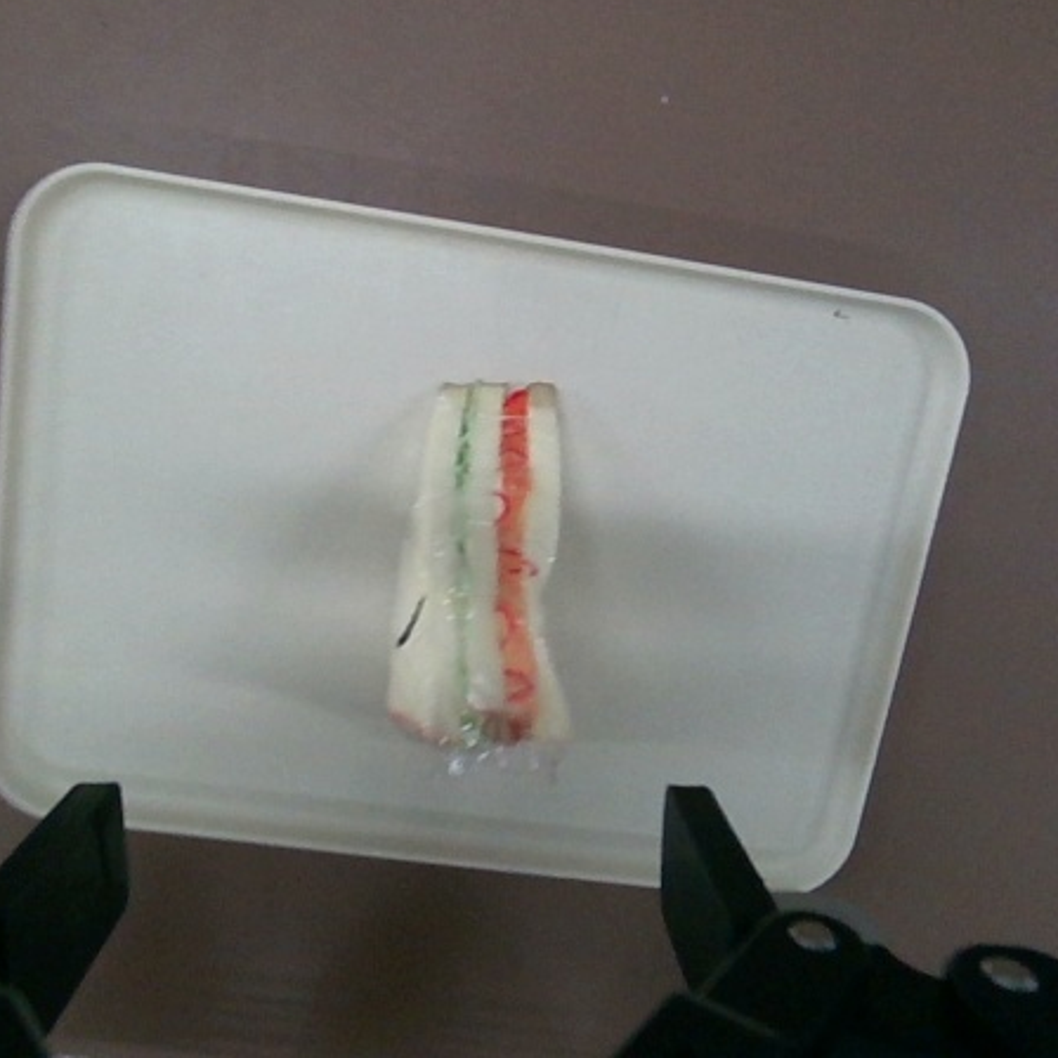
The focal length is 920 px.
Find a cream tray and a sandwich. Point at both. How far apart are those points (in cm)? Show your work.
Cream tray: at (180, 397), depth ≈ 36.1 cm
Sandwich: at (485, 586), depth ≈ 30.7 cm
Gap across the image ≈ 13.8 cm
Depth gap = 36.1 − 30.7 = 5.4 cm
Straight-line distance = √(gap across the image² + depth gap²) = √(13.8² + 5.4²) = 14.8 cm
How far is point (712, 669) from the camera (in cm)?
39.4
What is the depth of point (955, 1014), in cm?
9.5
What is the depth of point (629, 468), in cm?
37.6
